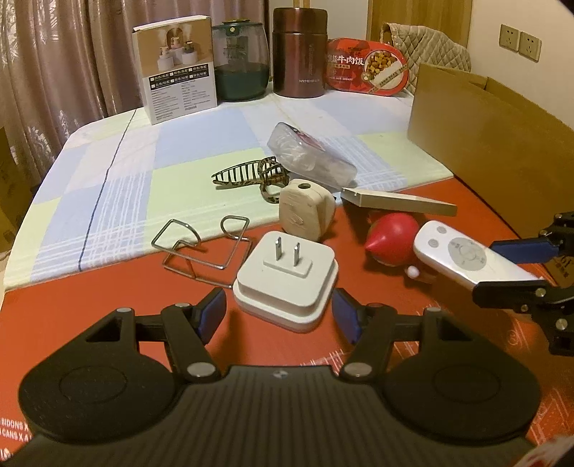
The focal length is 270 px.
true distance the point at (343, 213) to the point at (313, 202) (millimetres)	68
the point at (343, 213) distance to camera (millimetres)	257
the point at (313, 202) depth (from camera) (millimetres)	200
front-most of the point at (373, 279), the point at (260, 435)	point at (260, 435)
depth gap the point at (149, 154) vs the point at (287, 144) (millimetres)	111
